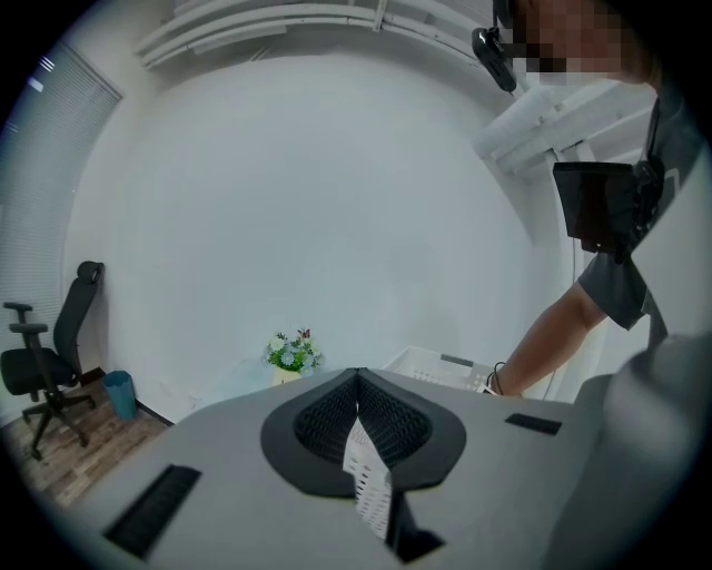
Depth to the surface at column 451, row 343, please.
The surface at column 451, row 343 appears at a camera distance of 722 mm.
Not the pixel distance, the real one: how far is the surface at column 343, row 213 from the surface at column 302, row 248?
From the surface at column 343, row 213 to the surface at column 302, row 248 it is 217 mm.
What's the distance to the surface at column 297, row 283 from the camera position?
The surface at column 297, row 283 is at a depth of 620 mm.
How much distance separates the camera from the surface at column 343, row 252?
The distance from the camera to the surface at column 343, row 252 is 645 mm.
